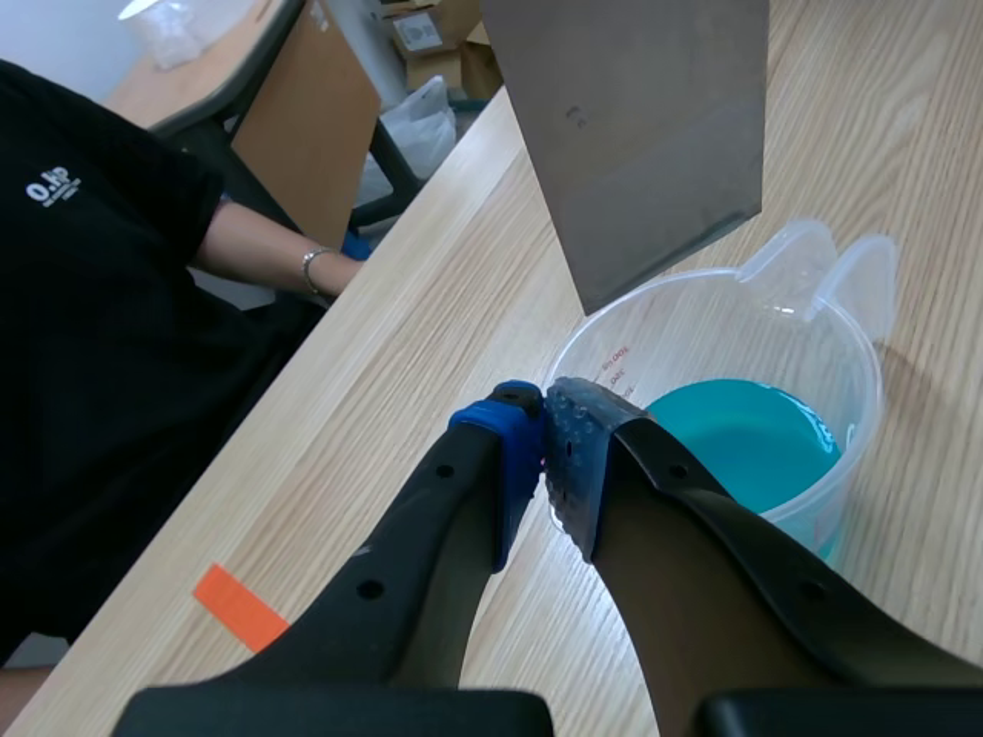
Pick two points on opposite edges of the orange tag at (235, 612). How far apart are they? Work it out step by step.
Physical size ≈ 2.1 cm
Opposite edges: (225, 625), (253, 593)
Size in pixels = sqrt((253 - 225)^2 + (625 - 593)^2) = 43 px
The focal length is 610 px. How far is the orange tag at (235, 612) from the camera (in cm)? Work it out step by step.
Depth = focal length * physical size / size in pixels = 610 * 2.1 / 43 = 29.8 cm
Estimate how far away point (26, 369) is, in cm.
47.2
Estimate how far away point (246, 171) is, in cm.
102.0
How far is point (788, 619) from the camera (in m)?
0.061
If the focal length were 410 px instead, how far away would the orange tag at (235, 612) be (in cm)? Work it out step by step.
Depth = focal length * physical size / size in pixels = 410 * 2.1 / 43 = 20.0 cm
